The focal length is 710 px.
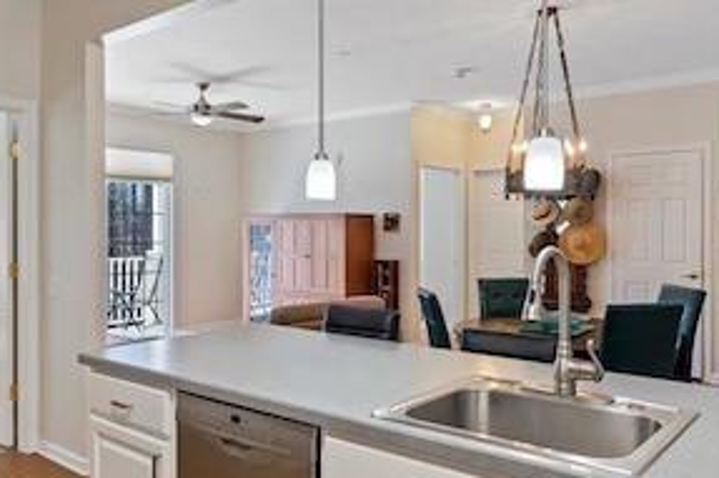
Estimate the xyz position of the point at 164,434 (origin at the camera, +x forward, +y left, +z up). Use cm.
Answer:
(212, 59, -59)

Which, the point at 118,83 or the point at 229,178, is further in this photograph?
the point at 229,178

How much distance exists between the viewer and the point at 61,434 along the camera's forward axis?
12.6ft

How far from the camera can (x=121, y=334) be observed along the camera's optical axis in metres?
7.65

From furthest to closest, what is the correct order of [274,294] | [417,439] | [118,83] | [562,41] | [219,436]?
[274,294]
[118,83]
[562,41]
[219,436]
[417,439]

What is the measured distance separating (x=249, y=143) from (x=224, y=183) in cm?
58

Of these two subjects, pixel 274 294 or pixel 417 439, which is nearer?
pixel 417 439

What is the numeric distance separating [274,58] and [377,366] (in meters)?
3.65

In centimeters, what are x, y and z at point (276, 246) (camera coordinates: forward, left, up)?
(771, 91, -9)

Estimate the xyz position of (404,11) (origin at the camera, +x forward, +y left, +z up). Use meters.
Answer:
(4.34, -0.26, 1.37)

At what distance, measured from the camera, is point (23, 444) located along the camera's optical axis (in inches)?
158

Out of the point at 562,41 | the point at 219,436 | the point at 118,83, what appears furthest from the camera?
the point at 118,83

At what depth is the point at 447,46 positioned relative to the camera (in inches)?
203

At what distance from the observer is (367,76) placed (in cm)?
606

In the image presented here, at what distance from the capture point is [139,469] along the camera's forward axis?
2211 millimetres

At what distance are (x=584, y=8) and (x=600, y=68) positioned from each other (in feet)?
5.85

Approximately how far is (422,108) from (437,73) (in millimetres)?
1267

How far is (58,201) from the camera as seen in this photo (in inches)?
152

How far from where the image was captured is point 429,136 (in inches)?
291

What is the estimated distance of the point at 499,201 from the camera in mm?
7571

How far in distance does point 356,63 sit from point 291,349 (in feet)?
11.5

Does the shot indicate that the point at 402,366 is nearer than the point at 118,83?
Yes

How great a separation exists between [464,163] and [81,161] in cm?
493
